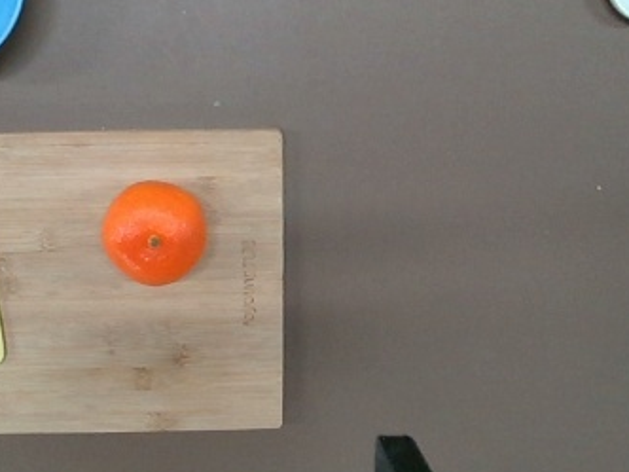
Which is nearer to the camera, would you say: the spot at (x=580, y=296) or the spot at (x=8, y=171)?
the spot at (x=8, y=171)
Is the spot at (x=611, y=239) in excess of 30 cm from the lens?
yep
Determine whether the spot at (x=612, y=146) is positioned at a distance of less than 90 cm from the camera.
yep
Camera distance of the spot at (x=86, y=465)? A rough figure will do.
59 cm
